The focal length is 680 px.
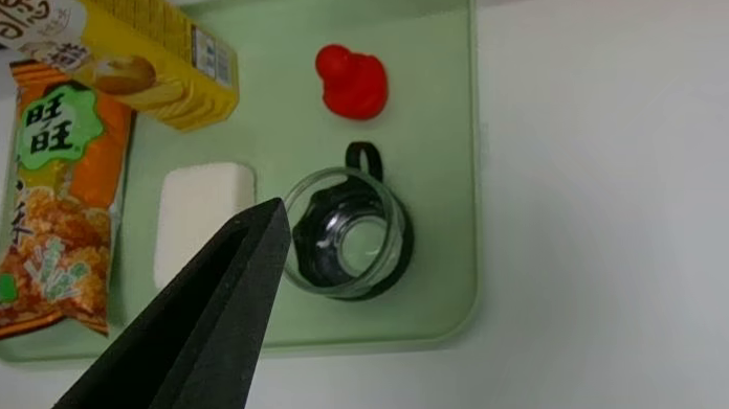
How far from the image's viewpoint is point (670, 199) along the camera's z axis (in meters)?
0.370

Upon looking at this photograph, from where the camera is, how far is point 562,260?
1.272ft

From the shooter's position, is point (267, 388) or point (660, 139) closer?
point (660, 139)

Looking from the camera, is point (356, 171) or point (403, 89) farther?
point (403, 89)

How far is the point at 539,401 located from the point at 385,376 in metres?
0.097

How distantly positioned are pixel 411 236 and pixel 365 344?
2.88 inches

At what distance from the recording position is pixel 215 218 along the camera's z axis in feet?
1.529

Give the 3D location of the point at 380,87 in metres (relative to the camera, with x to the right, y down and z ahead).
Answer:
(0.012, -0.075, 0.451)

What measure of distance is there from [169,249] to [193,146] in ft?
0.290

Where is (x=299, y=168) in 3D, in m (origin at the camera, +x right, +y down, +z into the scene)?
(-0.042, -0.024, 0.483)

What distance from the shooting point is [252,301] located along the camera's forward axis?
10.7cm

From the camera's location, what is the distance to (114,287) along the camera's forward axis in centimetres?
52.1

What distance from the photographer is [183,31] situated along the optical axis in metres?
0.481

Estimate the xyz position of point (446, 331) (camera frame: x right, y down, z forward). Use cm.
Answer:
(5.0, 7.7, 40.6)

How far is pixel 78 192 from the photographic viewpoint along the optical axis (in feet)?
1.654

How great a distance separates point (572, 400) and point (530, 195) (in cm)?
12.5

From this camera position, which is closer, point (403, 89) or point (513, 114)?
point (513, 114)

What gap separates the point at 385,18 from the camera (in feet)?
1.601

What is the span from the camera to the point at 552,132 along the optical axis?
1.356 ft

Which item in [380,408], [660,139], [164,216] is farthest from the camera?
[164,216]

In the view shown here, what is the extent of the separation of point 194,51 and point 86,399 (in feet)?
1.406

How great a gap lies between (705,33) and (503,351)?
228 millimetres

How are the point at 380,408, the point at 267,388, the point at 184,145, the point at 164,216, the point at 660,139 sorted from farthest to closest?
the point at 184,145 → the point at 164,216 → the point at 267,388 → the point at 380,408 → the point at 660,139
